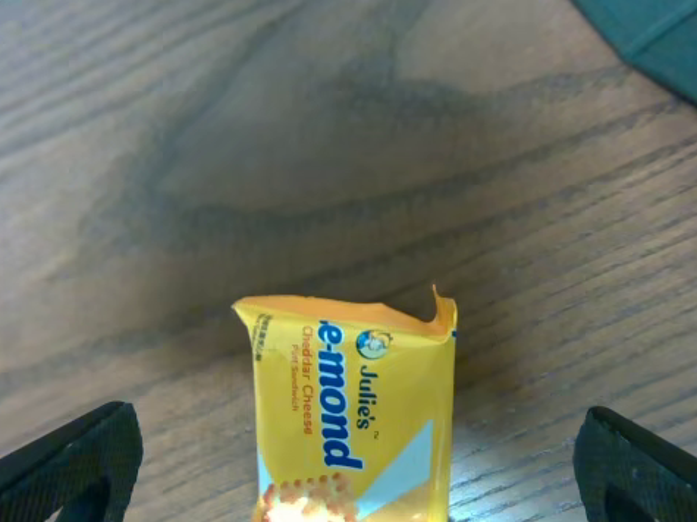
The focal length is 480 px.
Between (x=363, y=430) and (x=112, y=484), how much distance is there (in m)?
0.05

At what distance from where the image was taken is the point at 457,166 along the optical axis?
141 mm

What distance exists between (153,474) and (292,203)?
0.312ft

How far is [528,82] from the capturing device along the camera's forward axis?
0.457 feet

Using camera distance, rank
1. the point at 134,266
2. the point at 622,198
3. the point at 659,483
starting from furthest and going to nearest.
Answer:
the point at 134,266
the point at 622,198
the point at 659,483

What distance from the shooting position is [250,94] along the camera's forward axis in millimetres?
154

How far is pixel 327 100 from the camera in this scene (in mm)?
149

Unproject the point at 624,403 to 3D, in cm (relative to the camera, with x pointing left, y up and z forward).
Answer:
(-7.5, -3.9, 12.7)

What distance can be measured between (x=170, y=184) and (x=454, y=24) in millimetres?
103

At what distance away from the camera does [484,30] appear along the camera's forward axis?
0.14 m

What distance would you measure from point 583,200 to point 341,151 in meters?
0.07

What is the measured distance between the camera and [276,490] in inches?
4.35

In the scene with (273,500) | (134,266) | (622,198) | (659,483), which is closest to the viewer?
(659,483)

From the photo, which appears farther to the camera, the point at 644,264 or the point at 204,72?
the point at 204,72

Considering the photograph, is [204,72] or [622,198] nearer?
[622,198]

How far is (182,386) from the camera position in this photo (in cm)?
14.9

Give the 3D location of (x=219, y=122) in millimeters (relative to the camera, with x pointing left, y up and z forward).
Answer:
(42, 45, 155)

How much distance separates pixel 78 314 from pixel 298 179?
3.37 inches

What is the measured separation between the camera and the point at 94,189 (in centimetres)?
16.1

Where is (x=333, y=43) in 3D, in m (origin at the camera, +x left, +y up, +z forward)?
(0.005, 0.069, 0.151)

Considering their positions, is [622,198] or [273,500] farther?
[622,198]

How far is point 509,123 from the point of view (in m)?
0.14

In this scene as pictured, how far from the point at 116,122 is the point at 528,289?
143 millimetres
